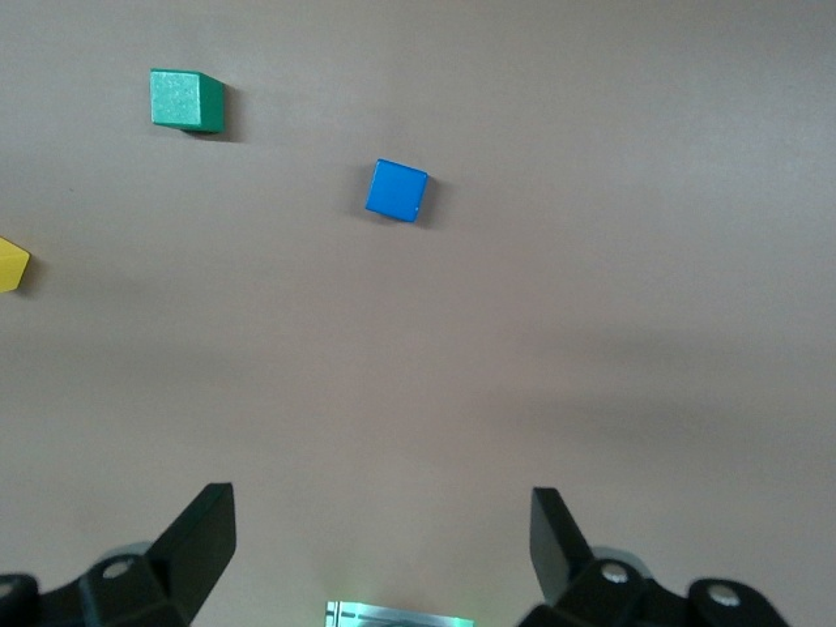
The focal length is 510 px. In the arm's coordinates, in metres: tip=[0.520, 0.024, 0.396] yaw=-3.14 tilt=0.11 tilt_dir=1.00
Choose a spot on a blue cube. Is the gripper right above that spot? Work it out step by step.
Blue cube: pixel (396, 192)
Where the gripper would land: (430, 293)
Error right in the picture ≈ -0.030 m
Error up in the picture ≈ 0.106 m
Picture right, in the arm's axes = (cos(yaw), sin(yaw)) = (cos(-3.14), sin(-3.14)) = (-1.000, -0.002)
Picture up, in the arm's axes = (-sin(yaw), cos(yaw)) = (0.002, -1.000)
Move = error right * picture right + error up * picture up = -0.030 * (-1.000, -0.002) + 0.106 * (0.002, -1.000) = (0.030, -0.106) m
Target = tip + move = (0.520, 0.024) + (0.030, -0.106) = (0.550, -0.082) m
Length of the move = sqrt(0.030^2 + (-0.106)^2) = 0.110 m
Lined up (within 0.02 m)? 0.110 >= 0.02, so no
